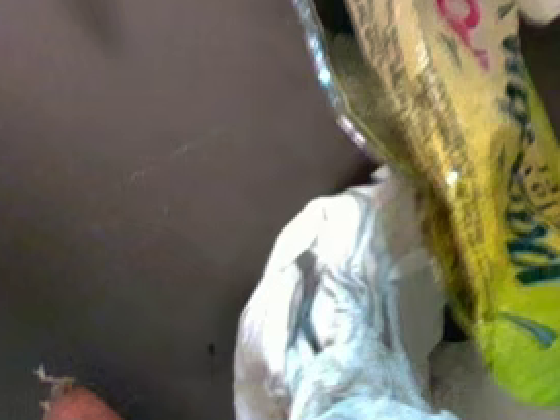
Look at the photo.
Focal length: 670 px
How far from the camera would you say pixel (156, 103) is? Roughly is fine. Answer: 13 cm.
How far from the camera would you say pixel (91, 246) is? Roughly is fine. Answer: 12 cm.
How far from the camera would you say pixel (103, 193) is? Roughly is fine. Answer: 13 cm.
How far from the camera would you say pixel (97, 257) is? Roughly is fine. Answer: 12 cm.
How far from the camera would you say pixel (220, 13) is? Roughly is fine. Answer: 13 cm.
How far from the camera would you say pixel (163, 121) is? Roughly is fine. Answer: 13 cm.
